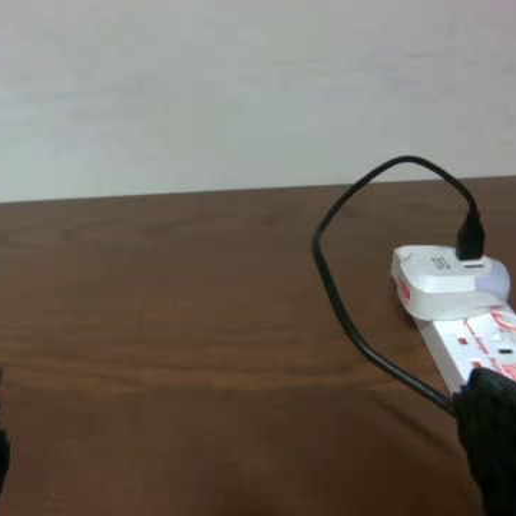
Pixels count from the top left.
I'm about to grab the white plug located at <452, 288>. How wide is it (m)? The width of the white plug located at <452, 288> is 0.051 meters.
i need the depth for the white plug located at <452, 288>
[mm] The depth of the white plug located at <452, 288> is 313 millimeters.
